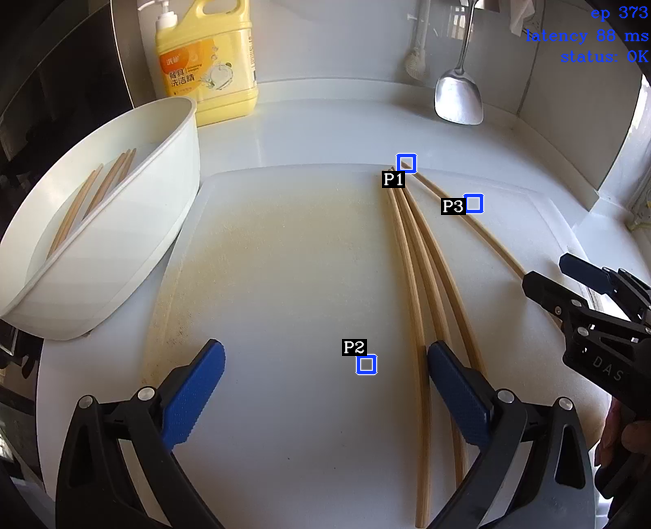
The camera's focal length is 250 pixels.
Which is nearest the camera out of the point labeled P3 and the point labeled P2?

The point labeled P2

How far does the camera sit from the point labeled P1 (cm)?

22.8 cm

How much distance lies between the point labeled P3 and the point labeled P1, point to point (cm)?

8.2 cm

